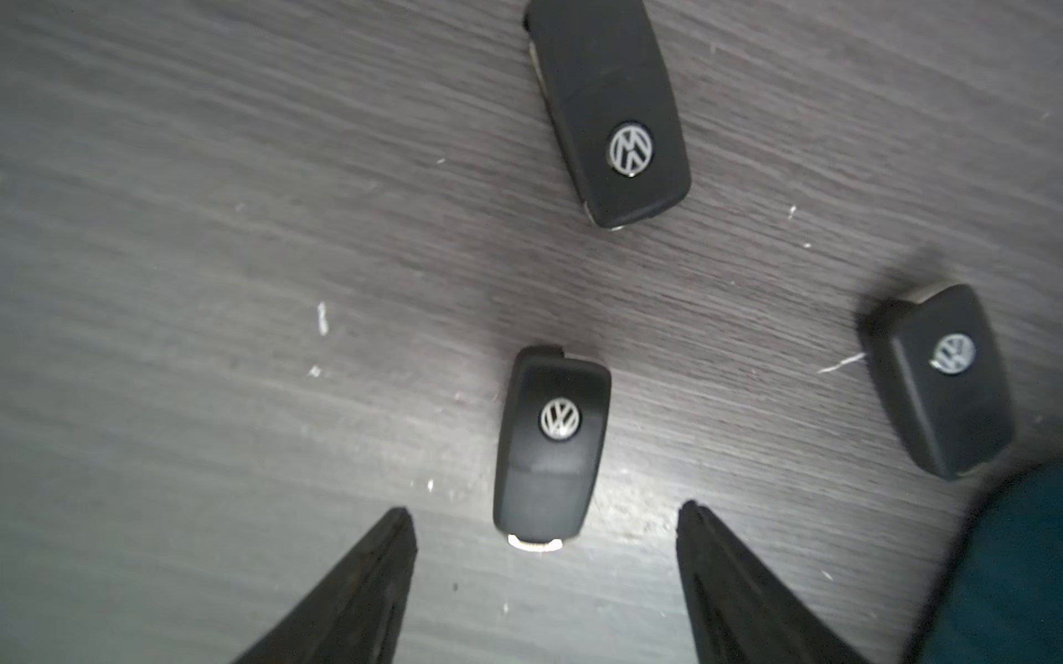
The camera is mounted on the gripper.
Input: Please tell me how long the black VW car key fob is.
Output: about 6.2 cm
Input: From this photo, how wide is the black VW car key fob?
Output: about 3.4 cm
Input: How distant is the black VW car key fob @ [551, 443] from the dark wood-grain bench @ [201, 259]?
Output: about 12.4 cm
